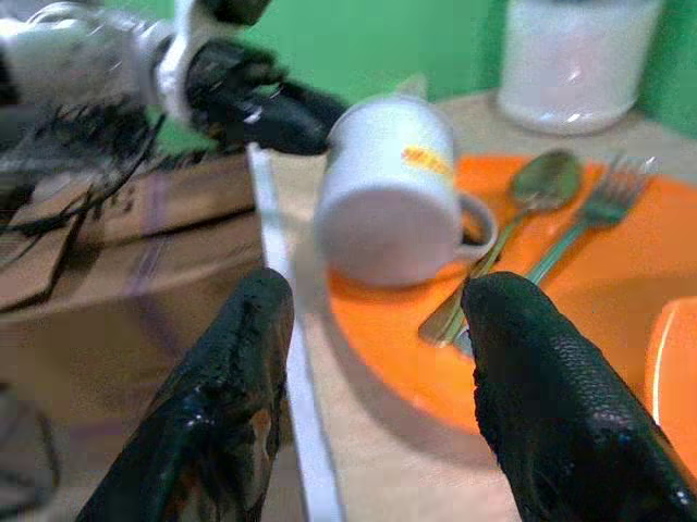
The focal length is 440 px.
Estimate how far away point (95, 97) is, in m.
0.283
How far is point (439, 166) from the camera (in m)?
0.229
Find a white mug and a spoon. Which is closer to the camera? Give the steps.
White mug: pixel (390, 209), depth ≈ 21.9 cm
Spoon: pixel (548, 182), depth ≈ 29.3 cm
Comparison: 21.9 < 29.3
Closer to the camera: white mug
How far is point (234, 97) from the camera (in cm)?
24.3
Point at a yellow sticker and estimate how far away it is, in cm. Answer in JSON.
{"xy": [417, 157], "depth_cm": 22.5}
